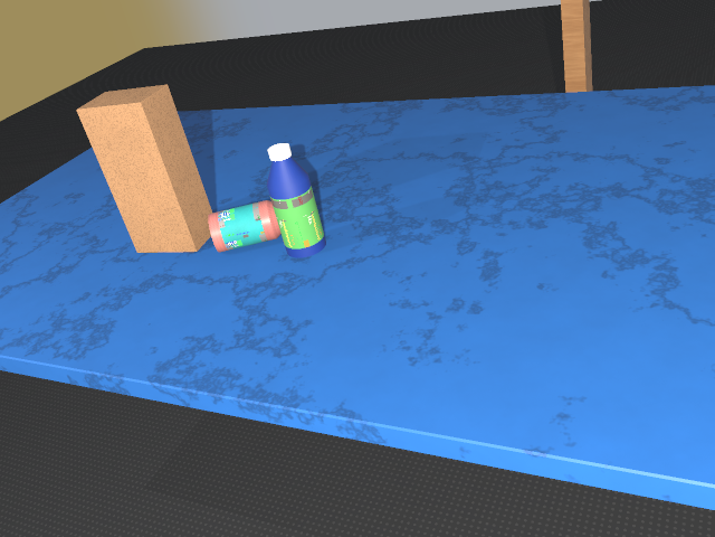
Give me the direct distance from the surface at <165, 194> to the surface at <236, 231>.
0.119 m.
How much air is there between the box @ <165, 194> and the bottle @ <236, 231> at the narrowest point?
0.027 m.
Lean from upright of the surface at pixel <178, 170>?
0°.
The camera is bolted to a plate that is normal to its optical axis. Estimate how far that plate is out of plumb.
31°.
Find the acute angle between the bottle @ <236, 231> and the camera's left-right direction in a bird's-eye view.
7°.
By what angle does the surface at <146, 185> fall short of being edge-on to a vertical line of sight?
0°.
